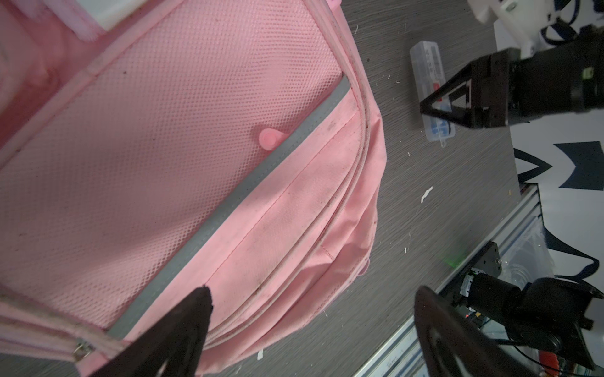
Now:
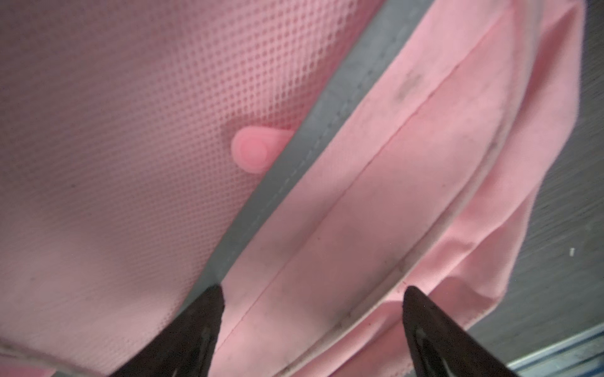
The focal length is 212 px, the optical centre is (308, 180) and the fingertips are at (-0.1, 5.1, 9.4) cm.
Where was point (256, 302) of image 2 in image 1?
[241, 241]
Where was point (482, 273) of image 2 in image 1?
[361, 236]
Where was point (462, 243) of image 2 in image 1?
[352, 221]
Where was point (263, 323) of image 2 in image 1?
[244, 258]
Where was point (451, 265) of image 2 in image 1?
[347, 235]
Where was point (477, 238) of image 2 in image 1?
[358, 217]
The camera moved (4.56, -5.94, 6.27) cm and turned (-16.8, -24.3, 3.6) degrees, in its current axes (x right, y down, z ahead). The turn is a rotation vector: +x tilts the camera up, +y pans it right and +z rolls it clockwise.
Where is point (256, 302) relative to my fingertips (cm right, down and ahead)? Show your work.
Match in image 1: (241, 241)
Lens distortion: small
With the camera's turn undone = (241, 241) rotated by (16.8, 24.3, -3.6) degrees = (336, 176)
Shift in y = 176 - 302 = -126 px
Pixels from centre = 176 - 180 = -4 px
Depth = (focal length × move down - pixels from centre × move ahead) / shift = (212 × (-5.94) - (-4) × 6.27) / (-126) = (-1259.28 - (-25.08)) / (-126) = -1234.2 / (-126) = 9.8 cm
Right of the camera ≈ -2.4 cm
Down from the camera ≈ 5.3 cm
Offset = (right, down, depth) - fingertips = (-2.4, 5.3, 9.8) - (-0.1, 5.1, 9.4) = (-2.3, 0.2, 0.4) cm
Is that point where the fingertips would close? maybe
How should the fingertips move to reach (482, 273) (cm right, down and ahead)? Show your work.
Match in image 1: (361, 236)
Lens distortion: small
With the camera's turn undone = (361, 236) rotated by (16.8, 24.3, -3.6) degrees = (474, 170)
Shift in y = 170 - 273 = -103 px
Pixels from centre = 170 - 180 = -10 px
Depth = (focal length × move down - pixels from centre × move ahead) / shift = (212 × (-5.94) - (-10) × 6.27) / (-103) = (-1259.28 - (-62.7)) / (-103) = -1196.58 / (-103) = 11.6 cm
Right of the camera ≈ 9.5 cm
Down from the camera ≈ 4.8 cm
Offset = (right, down, depth) - fingertips = (9.5, 4.8, 11.6) - (-0.1, 5.1, 9.4) = (9.6, -0.3, 2.2) cm
Is that point where the fingertips would close? no
